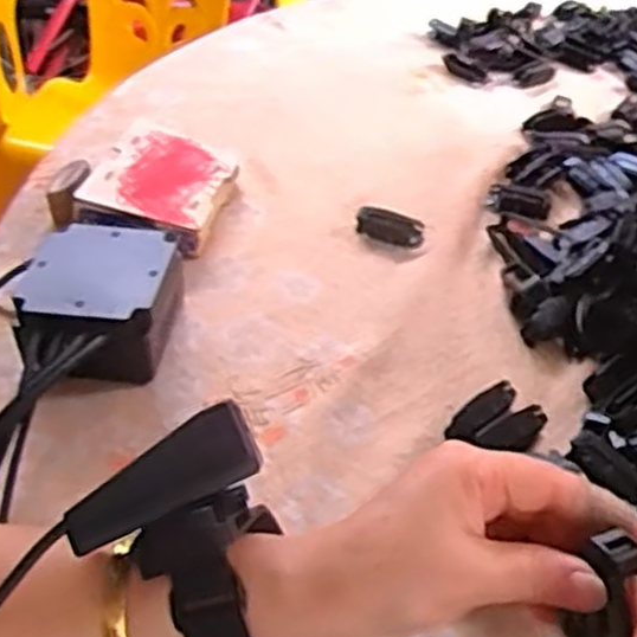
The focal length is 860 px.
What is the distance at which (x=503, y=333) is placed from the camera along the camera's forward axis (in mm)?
541

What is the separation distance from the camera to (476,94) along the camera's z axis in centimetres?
78.7

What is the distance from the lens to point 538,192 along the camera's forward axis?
2.108 ft

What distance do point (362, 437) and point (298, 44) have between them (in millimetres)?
510

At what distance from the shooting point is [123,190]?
576mm

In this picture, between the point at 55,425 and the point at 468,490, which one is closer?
the point at 468,490

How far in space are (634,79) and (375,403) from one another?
513 millimetres

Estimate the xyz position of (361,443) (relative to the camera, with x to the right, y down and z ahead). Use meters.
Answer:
(0.024, 0.067, 0.473)

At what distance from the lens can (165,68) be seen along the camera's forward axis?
0.794 meters

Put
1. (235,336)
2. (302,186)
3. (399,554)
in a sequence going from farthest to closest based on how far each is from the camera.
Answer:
(302,186)
(235,336)
(399,554)

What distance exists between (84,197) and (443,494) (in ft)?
1.109

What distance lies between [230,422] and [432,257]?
0.298m

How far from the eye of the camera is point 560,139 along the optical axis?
2.303ft

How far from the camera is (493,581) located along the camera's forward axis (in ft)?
1.043

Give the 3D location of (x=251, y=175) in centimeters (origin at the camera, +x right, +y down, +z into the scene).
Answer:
(-5.1, -11.0, 65.5)

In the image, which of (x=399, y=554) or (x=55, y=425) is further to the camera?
(x=55, y=425)

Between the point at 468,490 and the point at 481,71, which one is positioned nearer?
the point at 468,490

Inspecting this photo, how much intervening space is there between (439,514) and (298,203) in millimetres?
362

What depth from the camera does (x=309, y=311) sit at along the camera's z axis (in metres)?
0.550

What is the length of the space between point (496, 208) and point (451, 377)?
0.180 m

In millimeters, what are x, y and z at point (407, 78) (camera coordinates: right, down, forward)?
(86, -231, 801)

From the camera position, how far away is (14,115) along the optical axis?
1457 mm

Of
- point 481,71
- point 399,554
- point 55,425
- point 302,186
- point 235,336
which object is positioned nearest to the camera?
point 399,554
